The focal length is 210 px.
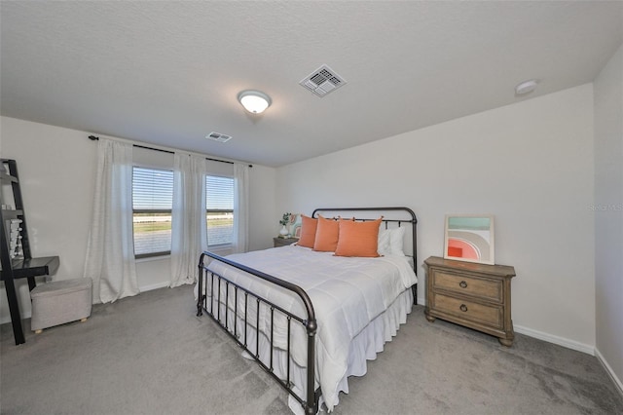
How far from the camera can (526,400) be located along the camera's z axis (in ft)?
4.48

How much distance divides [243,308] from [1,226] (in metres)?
2.31

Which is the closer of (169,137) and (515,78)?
(515,78)

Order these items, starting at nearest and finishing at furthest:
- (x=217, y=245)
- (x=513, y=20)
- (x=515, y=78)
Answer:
(x=513, y=20) < (x=515, y=78) < (x=217, y=245)

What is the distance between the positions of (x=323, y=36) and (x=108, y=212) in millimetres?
3571

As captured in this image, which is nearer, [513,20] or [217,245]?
[513,20]

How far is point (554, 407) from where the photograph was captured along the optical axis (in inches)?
51.9

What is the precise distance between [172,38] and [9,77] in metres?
1.61

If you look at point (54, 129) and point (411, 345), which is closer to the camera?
point (411, 345)

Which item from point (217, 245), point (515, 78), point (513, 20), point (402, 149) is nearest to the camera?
point (513, 20)

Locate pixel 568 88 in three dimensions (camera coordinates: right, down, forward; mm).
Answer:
(2325, -1081, 1870)

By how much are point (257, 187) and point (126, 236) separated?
2.45 metres

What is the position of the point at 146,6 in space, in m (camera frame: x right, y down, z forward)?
(-0.88, -1.07, 1.10)

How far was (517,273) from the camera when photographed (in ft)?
6.94

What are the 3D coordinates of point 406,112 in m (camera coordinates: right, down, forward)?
(1.06, -1.06, 2.29)

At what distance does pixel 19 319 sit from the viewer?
1944mm

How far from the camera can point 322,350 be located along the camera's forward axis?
126cm

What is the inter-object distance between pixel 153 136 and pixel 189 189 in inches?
38.3

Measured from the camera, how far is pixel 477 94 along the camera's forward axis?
77.0 inches

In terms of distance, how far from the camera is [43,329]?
2.16 m

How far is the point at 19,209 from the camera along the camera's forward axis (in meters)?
2.40

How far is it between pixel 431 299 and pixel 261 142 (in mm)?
3097

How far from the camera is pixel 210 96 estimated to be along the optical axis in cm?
196
